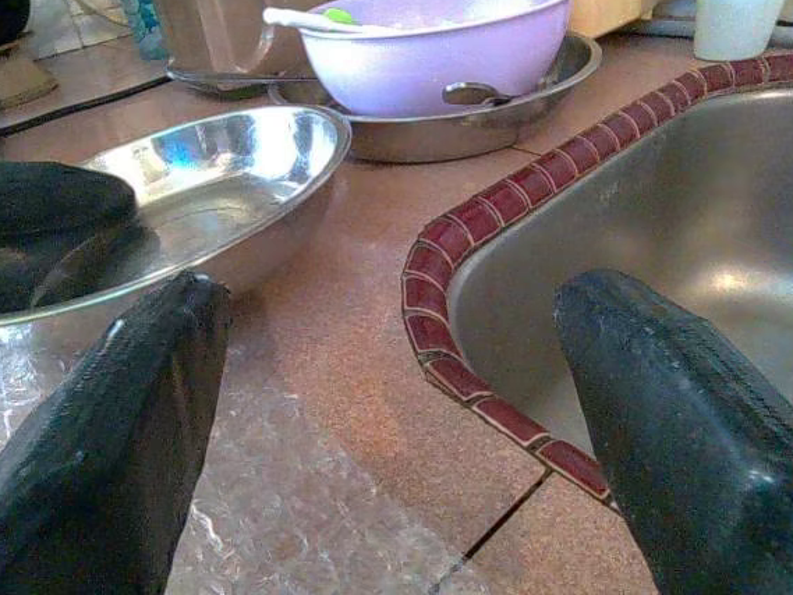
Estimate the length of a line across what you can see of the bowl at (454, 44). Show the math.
Real span ~ 12.3 cm
Edge pixels: (311, 64), (564, 29)
Span in pixels = sqrt((564 - 311)**2 + (64 - 29)**2) = 255 px
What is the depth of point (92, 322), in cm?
15.1
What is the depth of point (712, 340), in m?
0.070
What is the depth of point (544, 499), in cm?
12.3
